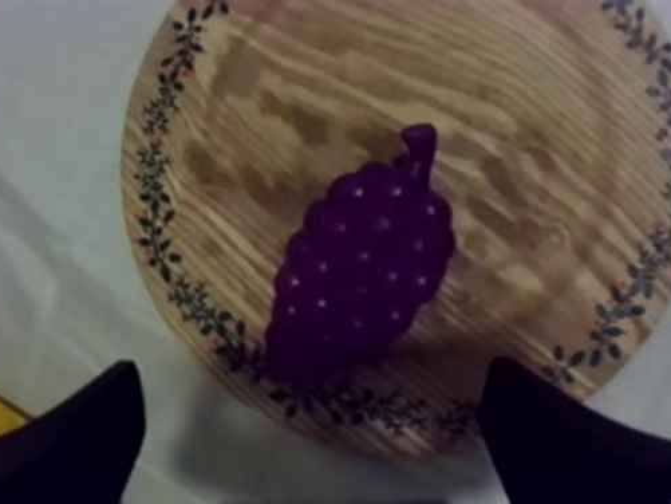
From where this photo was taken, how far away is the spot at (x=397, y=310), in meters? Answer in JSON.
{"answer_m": 0.248}

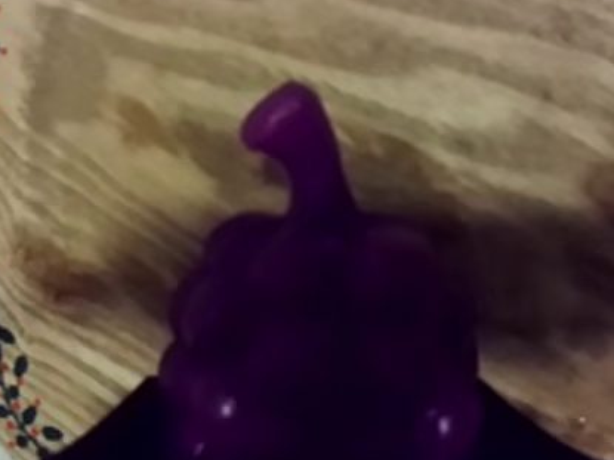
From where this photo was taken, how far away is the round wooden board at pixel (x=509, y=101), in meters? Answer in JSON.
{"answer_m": 0.135}

